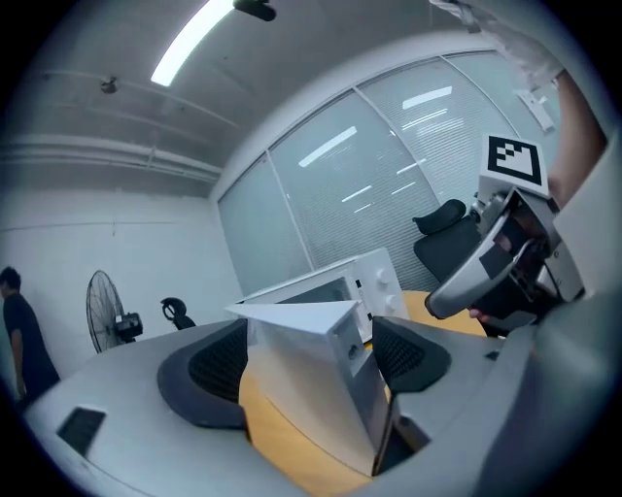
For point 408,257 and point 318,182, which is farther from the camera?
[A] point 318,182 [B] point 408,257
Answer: [A] point 318,182
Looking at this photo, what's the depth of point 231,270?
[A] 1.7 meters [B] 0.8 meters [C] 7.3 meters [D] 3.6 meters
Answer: [A] 1.7 meters
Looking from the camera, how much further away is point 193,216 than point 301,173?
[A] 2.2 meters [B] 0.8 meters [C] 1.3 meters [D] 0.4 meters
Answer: [D] 0.4 meters
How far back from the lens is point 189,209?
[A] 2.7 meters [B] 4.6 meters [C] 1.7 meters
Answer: [C] 1.7 meters
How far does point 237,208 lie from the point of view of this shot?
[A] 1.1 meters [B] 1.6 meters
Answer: [B] 1.6 meters
